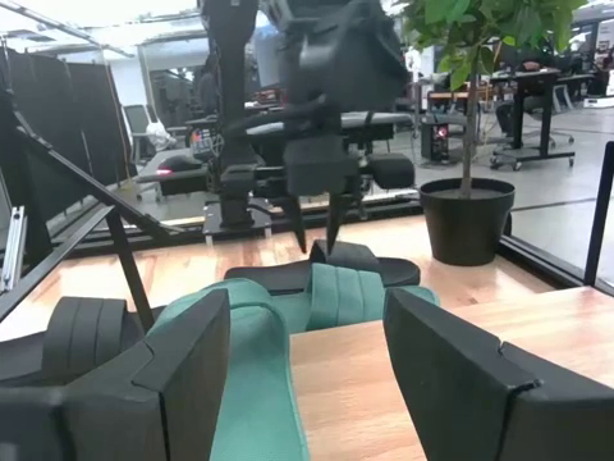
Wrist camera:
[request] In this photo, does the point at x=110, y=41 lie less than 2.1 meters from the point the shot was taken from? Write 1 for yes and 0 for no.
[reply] 0
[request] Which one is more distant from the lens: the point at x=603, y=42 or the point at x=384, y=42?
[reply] The point at x=603, y=42.
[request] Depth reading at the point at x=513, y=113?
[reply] 4.76 meters.
